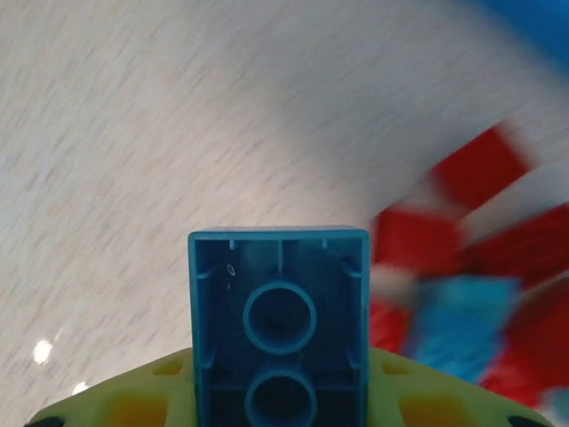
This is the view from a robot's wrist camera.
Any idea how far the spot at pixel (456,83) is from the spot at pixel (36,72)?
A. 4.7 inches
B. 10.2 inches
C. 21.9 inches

B

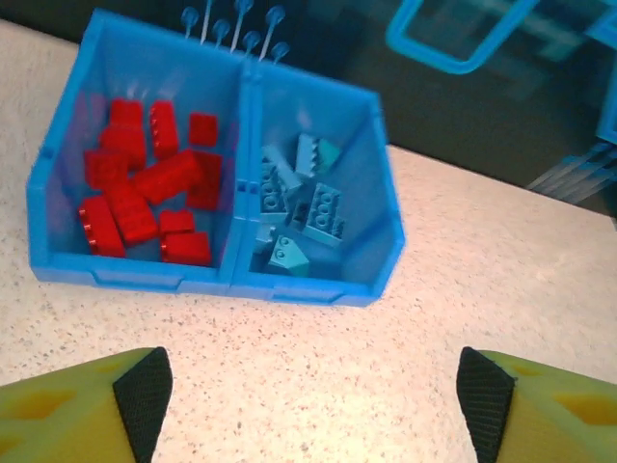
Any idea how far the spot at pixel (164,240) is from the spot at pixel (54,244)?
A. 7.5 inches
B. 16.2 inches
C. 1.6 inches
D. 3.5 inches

D

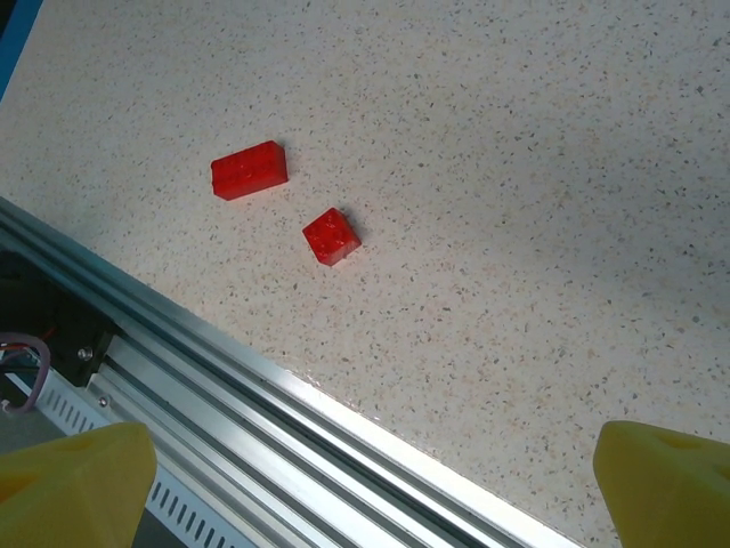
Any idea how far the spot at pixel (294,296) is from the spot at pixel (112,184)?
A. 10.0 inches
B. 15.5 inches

A

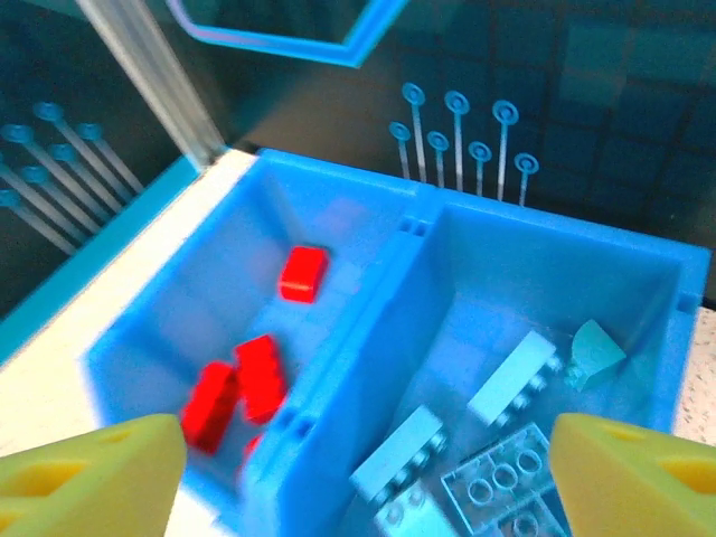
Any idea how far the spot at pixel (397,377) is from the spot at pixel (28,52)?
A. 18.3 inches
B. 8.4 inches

A

